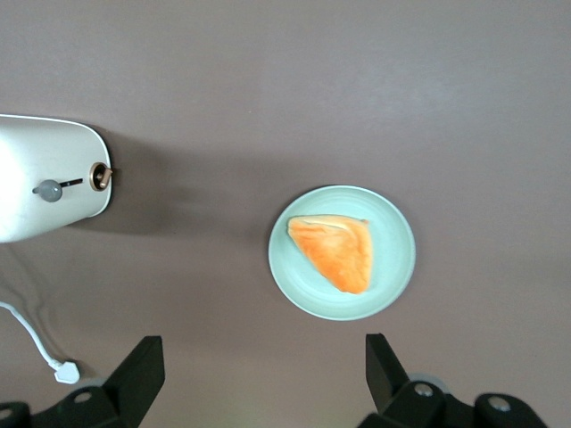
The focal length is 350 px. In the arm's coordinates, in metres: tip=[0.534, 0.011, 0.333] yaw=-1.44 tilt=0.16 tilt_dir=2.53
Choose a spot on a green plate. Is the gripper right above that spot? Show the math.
Green plate: pixel (397, 268)
Where the gripper would land: (309, 195)
Offset right in the image ≈ 0.123 m
Offset up in the image ≈ -0.107 m
Image right, in the arm's axes = (cos(yaw), sin(yaw)) = (cos(-1.44), sin(-1.44)) = (0.130, -0.991)
Image up, in the arm's axes = (-sin(yaw), cos(yaw)) = (0.991, 0.130)
Move = offset right × image right + offset up × image up = 0.123 × (0.130, -0.991) + (-0.107) × (0.991, 0.130) = (-0.090, -0.136) m
Goal = tip + move = (0.534, 0.011) + (-0.090, -0.136) = (0.444, -0.125) m
Length of the move = √((-0.090)² + (-0.136)²) = 0.163 m
Lined up (within 0.02 m)? 0.163 ≥ 0.02, so no
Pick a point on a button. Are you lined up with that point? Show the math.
Button: pixel (49, 189)
Where the gripper would land: (309, 195)
Offset right in the image ≈ -0.264 m
Offset up in the image ≈ 0.032 m
Image right, in the arm's axes = (cos(yaw), sin(yaw)) = (cos(-1.44), sin(-1.44)) = (0.130, -0.991)
Image up, in the arm's axes = (-sin(yaw), cos(yaw)) = (0.991, 0.130)
Move = offset right × image right + offset up × image up = -0.264 × (0.130, -0.991) + 0.032 × (0.991, 0.130) = (-0.003, 0.266) m
Goal = tip + move = (0.534, 0.011) + (-0.003, 0.266) = (0.531, 0.277) m
Length of the move = √((-0.003)² + 0.266²) = 0.266 m
Lined up (within 0.02 m)? 0.266 ≥ 0.02, so no
